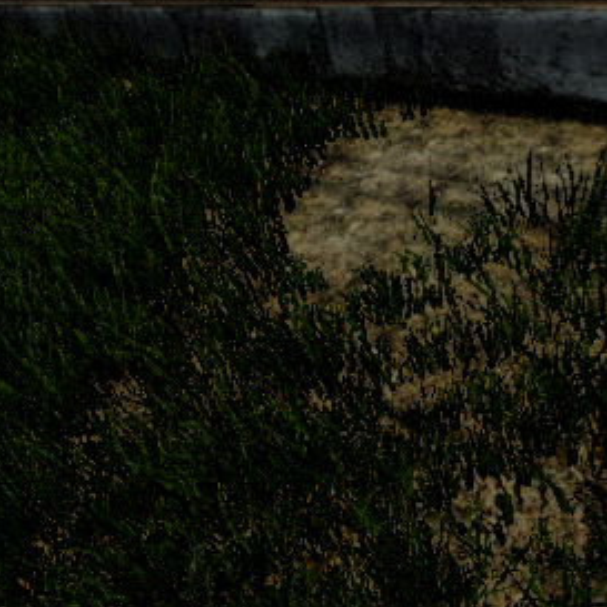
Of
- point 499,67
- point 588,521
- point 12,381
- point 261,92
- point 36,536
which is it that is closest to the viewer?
point 588,521

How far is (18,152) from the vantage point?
20.9 feet

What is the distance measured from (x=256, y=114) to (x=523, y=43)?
196 cm

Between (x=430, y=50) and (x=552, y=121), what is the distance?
1.02 metres

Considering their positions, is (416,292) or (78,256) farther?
(78,256)

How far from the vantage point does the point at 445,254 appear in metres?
4.53

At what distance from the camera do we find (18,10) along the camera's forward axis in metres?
8.66

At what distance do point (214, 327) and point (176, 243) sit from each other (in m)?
1.17

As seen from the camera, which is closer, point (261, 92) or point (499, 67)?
point (499, 67)

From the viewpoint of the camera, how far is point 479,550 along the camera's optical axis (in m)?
2.95

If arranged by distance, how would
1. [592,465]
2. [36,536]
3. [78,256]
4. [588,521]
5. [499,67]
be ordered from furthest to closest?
[499,67], [78,256], [36,536], [592,465], [588,521]

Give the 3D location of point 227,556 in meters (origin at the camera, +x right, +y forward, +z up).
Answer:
(-0.37, 3.27, -1.20)

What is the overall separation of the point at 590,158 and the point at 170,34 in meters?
4.32

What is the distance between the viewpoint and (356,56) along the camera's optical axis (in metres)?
5.90

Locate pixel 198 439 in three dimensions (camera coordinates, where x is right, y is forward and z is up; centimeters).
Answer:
(-55, 363, -71)

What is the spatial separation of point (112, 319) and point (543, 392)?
258 cm

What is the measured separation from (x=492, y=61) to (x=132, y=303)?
300cm

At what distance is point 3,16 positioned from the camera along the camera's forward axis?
9.01 m

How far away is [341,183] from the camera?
539 centimetres

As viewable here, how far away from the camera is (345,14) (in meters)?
5.68

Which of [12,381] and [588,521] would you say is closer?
[588,521]

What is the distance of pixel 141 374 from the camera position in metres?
4.19

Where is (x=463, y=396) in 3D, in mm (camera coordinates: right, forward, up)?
(800, 3715, -489)
